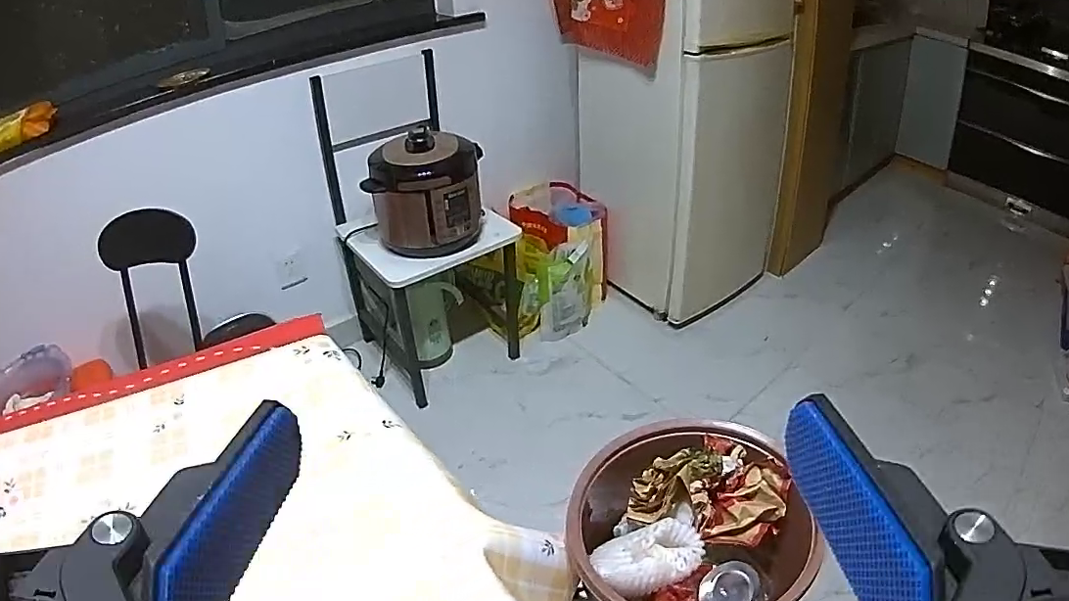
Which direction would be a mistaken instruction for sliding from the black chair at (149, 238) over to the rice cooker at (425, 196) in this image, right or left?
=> left
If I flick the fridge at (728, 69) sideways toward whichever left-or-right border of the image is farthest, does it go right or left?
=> left
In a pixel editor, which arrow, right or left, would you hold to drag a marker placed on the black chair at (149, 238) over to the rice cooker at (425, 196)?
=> right
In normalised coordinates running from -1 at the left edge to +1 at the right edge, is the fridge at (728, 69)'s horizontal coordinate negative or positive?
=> positive
